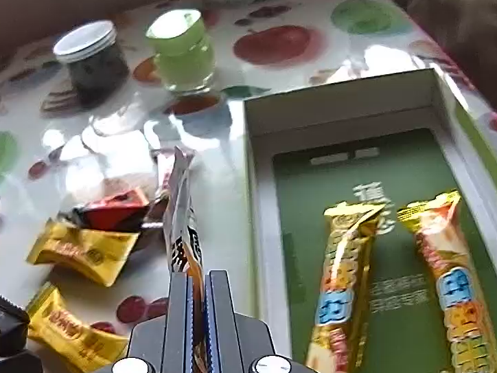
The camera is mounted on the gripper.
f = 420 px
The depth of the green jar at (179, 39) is 36.0 centimetres.
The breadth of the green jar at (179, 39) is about 5.5 centimetres.
